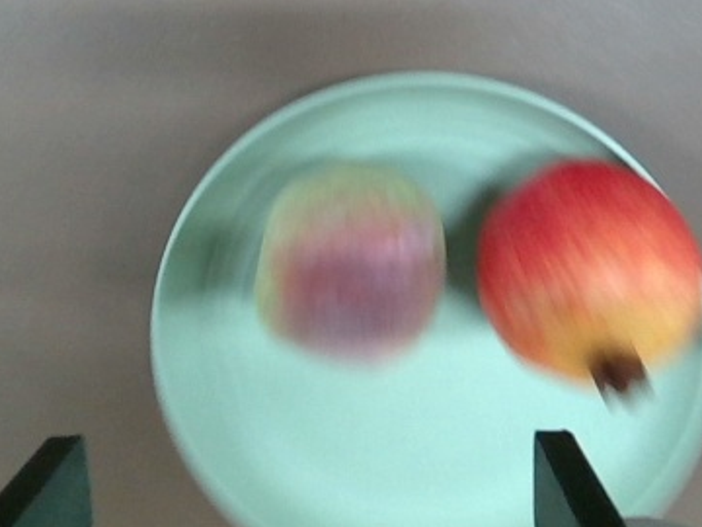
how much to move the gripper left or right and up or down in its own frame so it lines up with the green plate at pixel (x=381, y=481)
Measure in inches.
right 0.8 / down 4.0
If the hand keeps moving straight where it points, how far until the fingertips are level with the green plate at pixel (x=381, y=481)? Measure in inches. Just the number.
6.6
